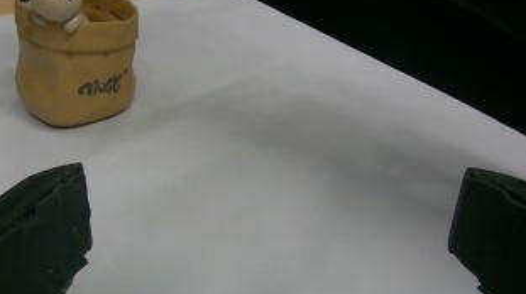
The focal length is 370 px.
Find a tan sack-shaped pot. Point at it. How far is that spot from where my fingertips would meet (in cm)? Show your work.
Where the fingertips would meet: pixel (268, 186), depth ≈ 11.2 cm
Tan sack-shaped pot: pixel (75, 68), depth ≈ 23.4 cm
Forward = object depth - fingertip depth = 23.4 - 11.2 = 12.2 cm
Right of the fingertips ≈ -11.2 cm
Down from the fingertips ≈ -6.9 cm
Distance = √(forward² + right² + down²) = √(12.2² + (-11.2)² + (-6.9)²) = 17.9 cm
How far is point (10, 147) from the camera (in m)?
0.235
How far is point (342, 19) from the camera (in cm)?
62.9
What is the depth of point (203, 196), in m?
0.245
